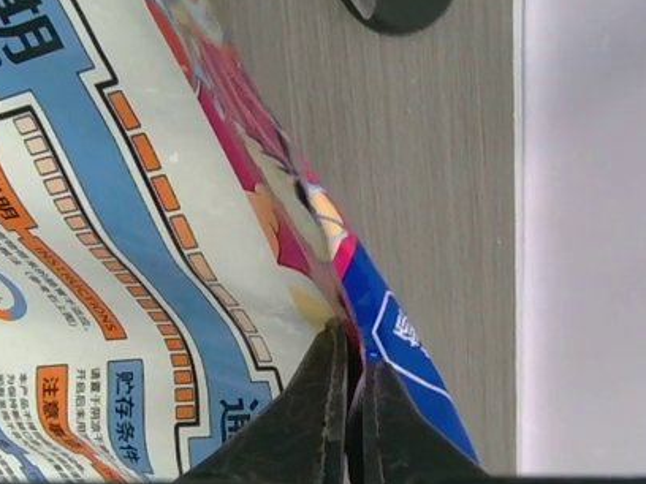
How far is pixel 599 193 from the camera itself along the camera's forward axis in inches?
21.59

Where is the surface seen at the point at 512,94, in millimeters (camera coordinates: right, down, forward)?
(155, -121, 559)

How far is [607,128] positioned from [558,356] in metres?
0.205

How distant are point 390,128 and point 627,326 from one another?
0.254 meters

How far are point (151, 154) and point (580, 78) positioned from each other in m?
0.481

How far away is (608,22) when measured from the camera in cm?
52.5

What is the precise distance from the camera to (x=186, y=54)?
0.455 feet

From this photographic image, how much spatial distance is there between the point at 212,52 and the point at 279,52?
1.037ft

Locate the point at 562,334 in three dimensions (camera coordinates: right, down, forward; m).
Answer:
(0.214, 0.083, 0.593)

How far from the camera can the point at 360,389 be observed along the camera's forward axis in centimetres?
11.9

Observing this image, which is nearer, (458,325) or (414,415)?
(414,415)

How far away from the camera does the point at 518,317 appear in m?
0.603

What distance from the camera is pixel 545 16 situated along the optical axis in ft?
1.857

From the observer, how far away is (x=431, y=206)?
527mm

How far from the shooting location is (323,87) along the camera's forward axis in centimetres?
46.2

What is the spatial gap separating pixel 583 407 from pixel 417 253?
21.7 cm

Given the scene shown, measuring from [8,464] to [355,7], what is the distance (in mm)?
348

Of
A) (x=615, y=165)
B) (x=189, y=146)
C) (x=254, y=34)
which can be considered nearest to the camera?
(x=189, y=146)

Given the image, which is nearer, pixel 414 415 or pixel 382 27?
pixel 414 415

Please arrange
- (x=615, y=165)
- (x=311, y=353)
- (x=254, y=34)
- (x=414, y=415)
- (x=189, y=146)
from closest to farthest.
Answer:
(x=414, y=415)
(x=311, y=353)
(x=189, y=146)
(x=254, y=34)
(x=615, y=165)

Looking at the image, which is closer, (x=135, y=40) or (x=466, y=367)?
(x=135, y=40)

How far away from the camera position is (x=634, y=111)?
51.5 cm

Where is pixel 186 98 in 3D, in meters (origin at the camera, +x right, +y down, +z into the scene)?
(-0.028, -0.029, 0.147)
